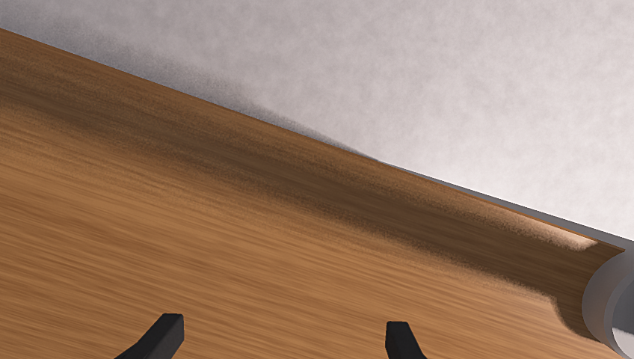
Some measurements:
horizontal and vertical gripper correction for point 27,59 = Left 20cm and up 12cm.
fingertip-to-point 558,280 lateral offset = Right 21cm.
point 231,255 left/right of gripper = Left.
point 558,280 z distance from camera = 22cm.
